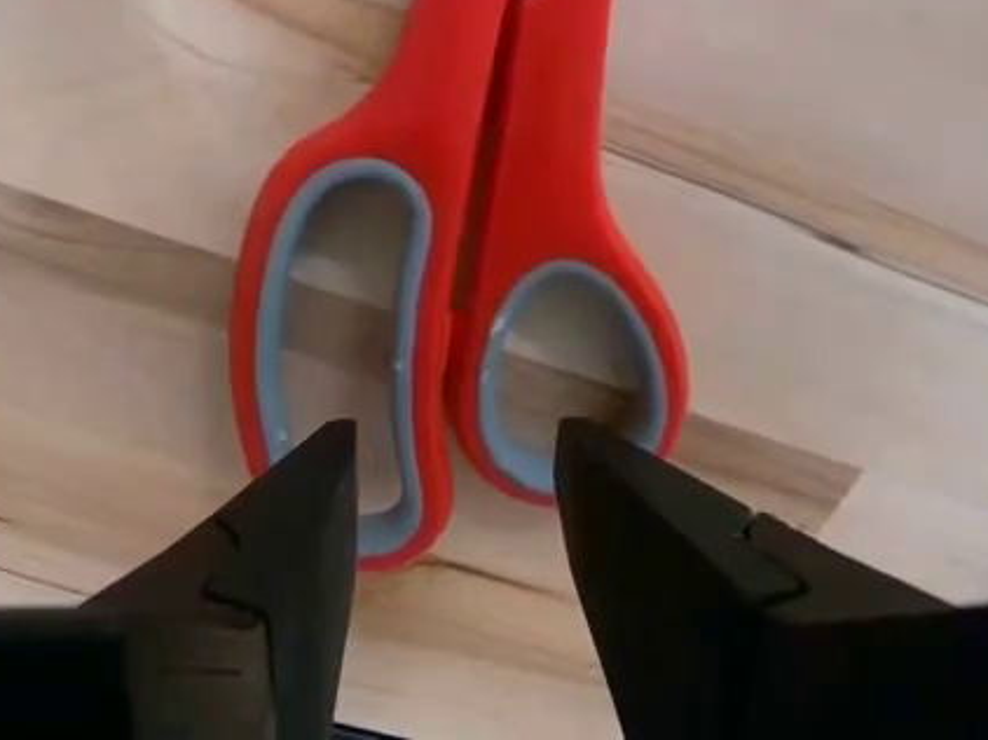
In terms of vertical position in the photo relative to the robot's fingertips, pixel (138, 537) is further down.
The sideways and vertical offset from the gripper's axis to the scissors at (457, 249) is 0.2 cm to the left and 2.5 cm up.
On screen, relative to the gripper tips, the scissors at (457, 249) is higher.
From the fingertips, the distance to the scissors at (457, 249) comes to 2.9 cm.
